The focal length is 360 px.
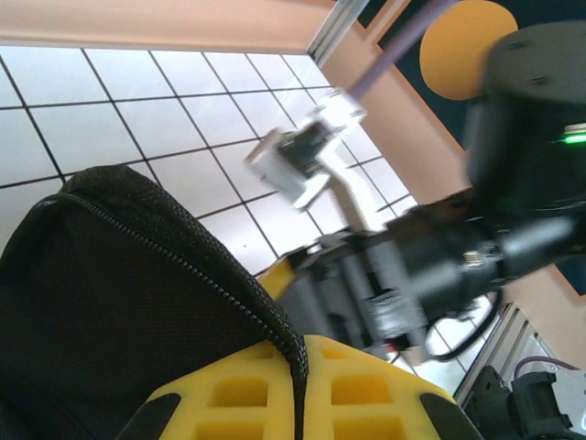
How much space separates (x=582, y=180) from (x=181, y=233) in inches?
6.05

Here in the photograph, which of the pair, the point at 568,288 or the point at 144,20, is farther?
the point at 568,288

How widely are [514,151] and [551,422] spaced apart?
0.45 m

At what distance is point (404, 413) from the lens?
0.193 ft

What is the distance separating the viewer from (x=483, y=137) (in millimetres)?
151

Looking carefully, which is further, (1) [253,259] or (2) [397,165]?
(2) [397,165]

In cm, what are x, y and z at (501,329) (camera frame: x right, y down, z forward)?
(40.3, 20.6, 68.8)

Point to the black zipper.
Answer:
[183, 266]

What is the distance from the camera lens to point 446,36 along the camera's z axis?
0.71 meters

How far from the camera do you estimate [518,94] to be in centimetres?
12.9

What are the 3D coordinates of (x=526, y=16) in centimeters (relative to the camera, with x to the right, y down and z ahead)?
(40.7, -35.5, 61.9)

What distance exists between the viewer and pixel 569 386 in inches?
16.83

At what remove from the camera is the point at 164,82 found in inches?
21.85

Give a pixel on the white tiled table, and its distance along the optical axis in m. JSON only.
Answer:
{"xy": [137, 110], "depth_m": 0.503}

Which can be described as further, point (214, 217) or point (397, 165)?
point (397, 165)

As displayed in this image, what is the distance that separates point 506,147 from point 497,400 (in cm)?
50.7

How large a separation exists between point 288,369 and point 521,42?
161mm

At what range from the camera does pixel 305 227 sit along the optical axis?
1.826ft

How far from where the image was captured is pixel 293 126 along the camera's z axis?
0.67m
